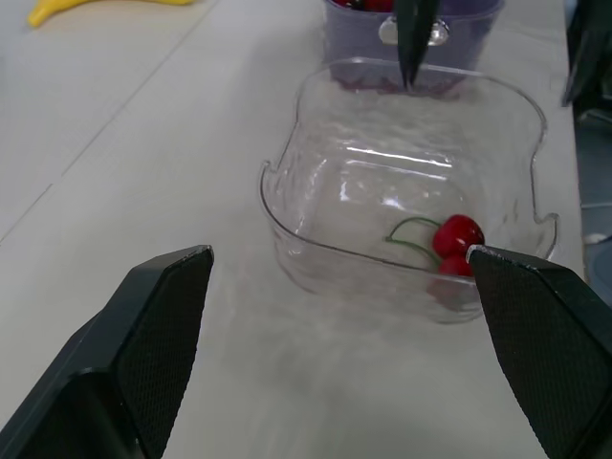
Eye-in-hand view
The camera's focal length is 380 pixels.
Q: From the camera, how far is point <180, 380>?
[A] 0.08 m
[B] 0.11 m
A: [A] 0.08 m
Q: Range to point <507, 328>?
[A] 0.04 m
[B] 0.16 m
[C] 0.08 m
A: [C] 0.08 m
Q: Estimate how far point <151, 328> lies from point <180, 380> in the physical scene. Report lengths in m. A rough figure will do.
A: 0.02 m
